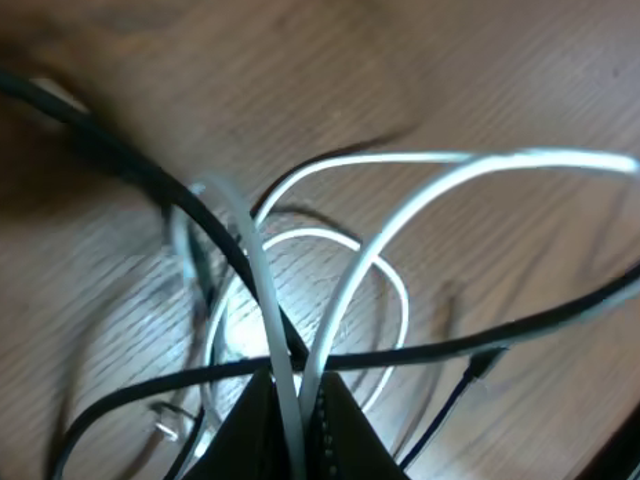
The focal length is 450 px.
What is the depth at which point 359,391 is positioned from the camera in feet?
0.656

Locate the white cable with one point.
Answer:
[458, 164]

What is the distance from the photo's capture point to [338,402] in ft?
0.256

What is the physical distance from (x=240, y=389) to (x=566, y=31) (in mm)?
212

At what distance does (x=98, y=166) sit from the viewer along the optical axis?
0.412ft

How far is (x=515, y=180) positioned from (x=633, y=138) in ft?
0.316

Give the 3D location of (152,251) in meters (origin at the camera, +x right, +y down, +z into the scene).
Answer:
(-0.053, 0.004, 0.139)

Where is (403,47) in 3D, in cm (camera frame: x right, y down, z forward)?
(3.1, -7.1, 16.7)

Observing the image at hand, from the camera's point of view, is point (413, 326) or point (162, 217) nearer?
point (162, 217)

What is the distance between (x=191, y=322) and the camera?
152 mm

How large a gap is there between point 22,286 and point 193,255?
0.050 metres

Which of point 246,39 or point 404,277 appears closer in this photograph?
point 246,39

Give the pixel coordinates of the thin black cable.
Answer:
(542, 319)

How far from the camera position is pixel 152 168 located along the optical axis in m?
0.133

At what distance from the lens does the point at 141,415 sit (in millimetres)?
151

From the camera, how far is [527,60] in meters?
0.201

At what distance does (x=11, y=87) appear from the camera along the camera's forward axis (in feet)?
0.363

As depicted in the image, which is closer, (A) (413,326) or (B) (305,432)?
(B) (305,432)

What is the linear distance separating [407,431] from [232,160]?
161 mm
